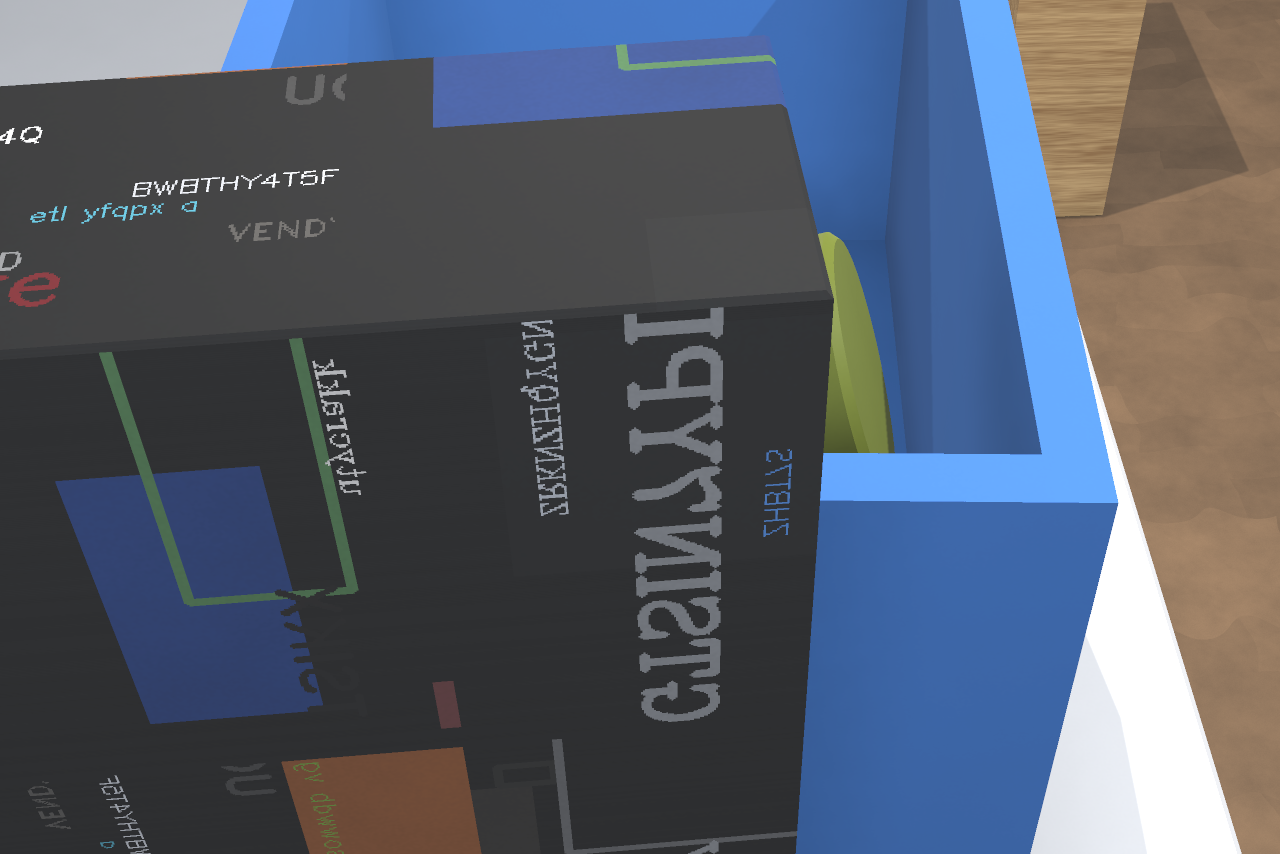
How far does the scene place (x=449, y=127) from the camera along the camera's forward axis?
0.22 metres

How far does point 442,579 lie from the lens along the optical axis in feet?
0.73

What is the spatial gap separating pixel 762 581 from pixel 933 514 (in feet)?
0.32

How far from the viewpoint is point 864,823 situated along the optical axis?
1.295 feet

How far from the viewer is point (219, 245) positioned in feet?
0.67

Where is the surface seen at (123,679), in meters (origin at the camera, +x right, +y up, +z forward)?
(-0.071, -0.035, 0.233)

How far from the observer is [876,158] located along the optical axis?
24.06 inches

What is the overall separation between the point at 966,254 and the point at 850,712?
0.13 meters

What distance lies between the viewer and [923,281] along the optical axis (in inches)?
20.29

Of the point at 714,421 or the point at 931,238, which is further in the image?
the point at 931,238

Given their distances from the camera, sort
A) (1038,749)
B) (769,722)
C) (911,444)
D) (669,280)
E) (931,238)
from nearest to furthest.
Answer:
(669,280)
(769,722)
(1038,749)
(931,238)
(911,444)

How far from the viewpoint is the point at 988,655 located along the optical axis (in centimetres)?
34.9

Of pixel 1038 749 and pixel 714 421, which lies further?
pixel 1038 749

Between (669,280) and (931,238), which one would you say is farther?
(931,238)

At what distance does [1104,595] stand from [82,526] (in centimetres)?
37.4

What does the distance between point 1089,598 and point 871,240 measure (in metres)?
0.32

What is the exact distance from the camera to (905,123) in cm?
56.9

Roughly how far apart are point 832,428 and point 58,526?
0.17 m

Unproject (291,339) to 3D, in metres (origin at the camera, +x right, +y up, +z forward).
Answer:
(-0.039, 0.010, 0.192)

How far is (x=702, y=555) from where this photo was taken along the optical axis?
22.4cm

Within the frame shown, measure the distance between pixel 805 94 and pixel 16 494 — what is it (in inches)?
16.85

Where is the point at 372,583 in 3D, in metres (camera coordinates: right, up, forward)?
(-0.035, -0.021, 0.223)

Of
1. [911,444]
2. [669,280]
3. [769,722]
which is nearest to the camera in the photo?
[669,280]
